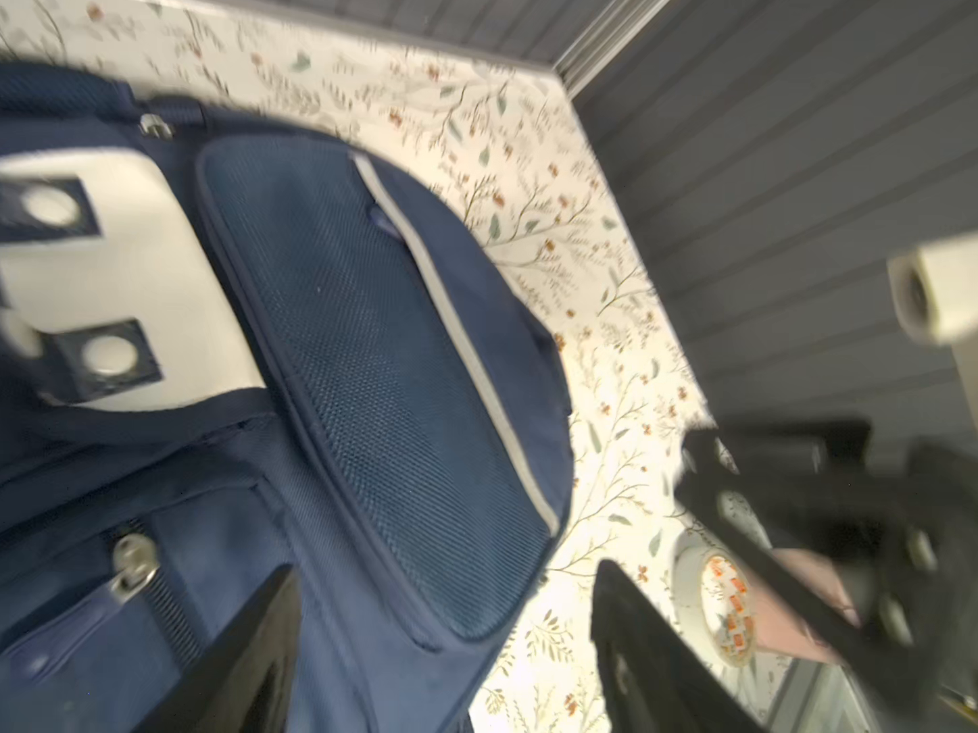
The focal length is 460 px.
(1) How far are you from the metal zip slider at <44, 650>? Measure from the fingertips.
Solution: Close to 4.7 inches.
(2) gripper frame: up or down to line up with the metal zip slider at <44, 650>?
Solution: You'd move down.
